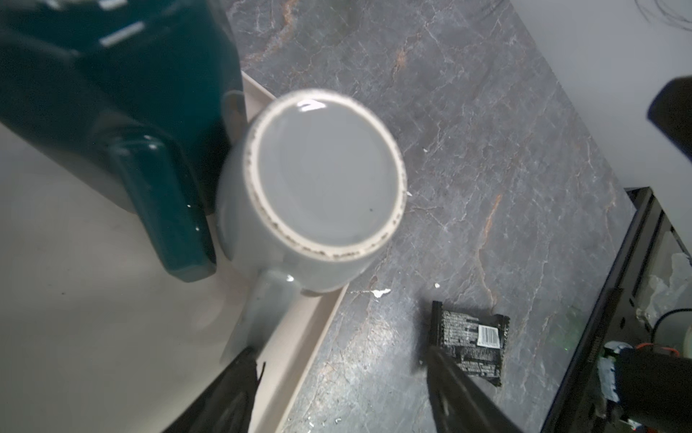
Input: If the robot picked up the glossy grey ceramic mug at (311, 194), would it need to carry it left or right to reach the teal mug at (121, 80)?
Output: left
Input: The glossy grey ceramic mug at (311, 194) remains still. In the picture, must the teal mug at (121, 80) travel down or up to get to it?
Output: down
